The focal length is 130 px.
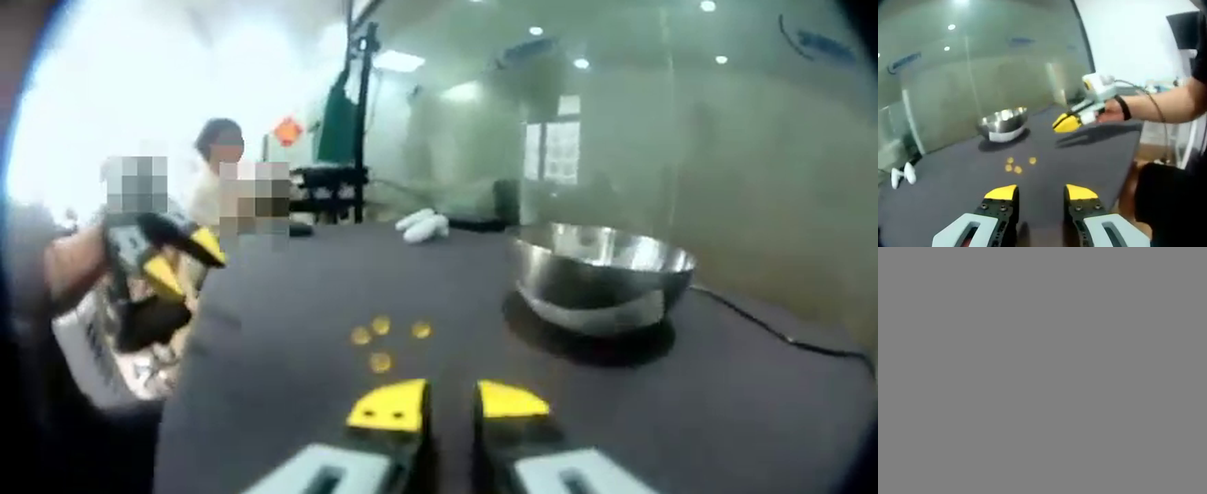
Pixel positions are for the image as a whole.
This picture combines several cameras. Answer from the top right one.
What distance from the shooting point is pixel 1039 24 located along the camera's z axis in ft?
2.85

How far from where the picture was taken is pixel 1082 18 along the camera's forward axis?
3.986 ft

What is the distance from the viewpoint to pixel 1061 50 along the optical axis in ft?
3.44

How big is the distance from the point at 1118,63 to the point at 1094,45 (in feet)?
1.18

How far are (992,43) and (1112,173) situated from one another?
88.0 centimetres

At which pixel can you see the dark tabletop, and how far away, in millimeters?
(964, 183), 235 millimeters

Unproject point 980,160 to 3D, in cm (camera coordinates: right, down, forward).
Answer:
(-18.1, 10.9, 33.6)

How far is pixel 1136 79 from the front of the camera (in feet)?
3.67

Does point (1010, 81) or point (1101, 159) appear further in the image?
point (1010, 81)

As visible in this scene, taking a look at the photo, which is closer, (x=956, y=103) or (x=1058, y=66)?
(x=956, y=103)

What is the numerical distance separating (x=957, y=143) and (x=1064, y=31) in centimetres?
132.2

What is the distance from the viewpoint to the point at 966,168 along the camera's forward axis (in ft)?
0.99

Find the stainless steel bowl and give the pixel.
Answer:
[1004,122]

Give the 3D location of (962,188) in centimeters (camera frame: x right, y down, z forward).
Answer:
(-17.4, 14.3, 21.7)

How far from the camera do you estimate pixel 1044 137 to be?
1.352 ft

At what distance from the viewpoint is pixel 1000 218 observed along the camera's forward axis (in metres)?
0.06

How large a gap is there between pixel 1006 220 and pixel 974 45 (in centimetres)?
84.3

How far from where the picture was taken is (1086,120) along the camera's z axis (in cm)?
29.0
